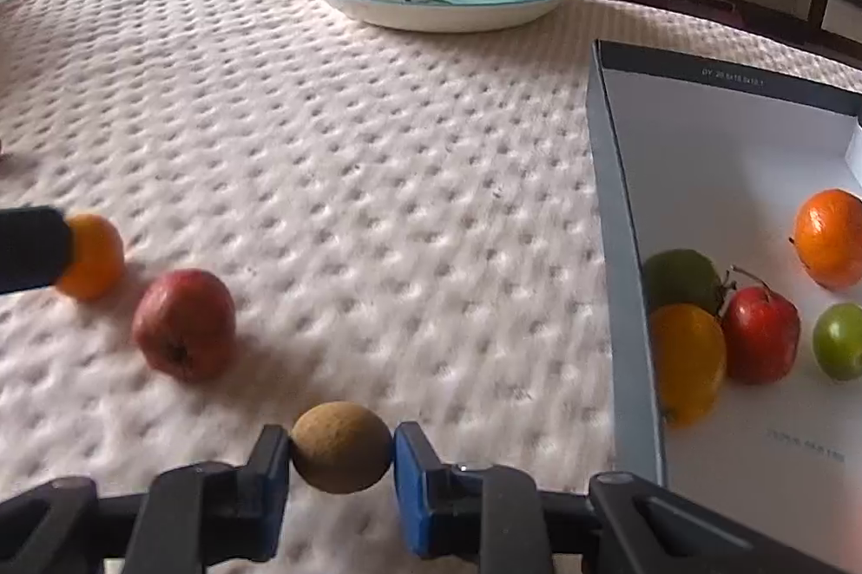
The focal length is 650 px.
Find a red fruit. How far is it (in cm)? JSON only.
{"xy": [184, 318], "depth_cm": 19.4}
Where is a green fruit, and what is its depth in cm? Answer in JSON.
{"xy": [845, 334], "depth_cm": 17.1}
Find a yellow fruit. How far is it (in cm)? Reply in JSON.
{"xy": [685, 334], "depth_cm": 16.7}
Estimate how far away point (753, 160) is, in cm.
28.1
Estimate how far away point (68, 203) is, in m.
0.290
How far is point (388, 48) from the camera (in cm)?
39.3
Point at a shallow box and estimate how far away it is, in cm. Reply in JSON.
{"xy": [709, 154], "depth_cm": 28.4}
